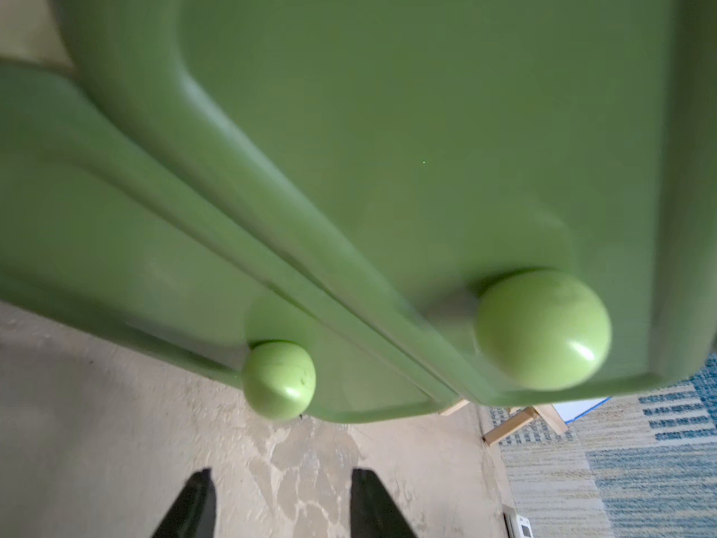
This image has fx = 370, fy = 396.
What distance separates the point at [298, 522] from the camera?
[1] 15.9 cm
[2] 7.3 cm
1
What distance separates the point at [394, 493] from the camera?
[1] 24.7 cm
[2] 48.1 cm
1
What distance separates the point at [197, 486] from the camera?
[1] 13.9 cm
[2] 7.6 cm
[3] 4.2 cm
2
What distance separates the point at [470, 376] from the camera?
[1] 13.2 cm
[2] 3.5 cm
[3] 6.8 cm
1
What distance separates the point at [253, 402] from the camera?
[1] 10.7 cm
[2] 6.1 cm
1
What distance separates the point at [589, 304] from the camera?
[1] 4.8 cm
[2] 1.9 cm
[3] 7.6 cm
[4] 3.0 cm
3
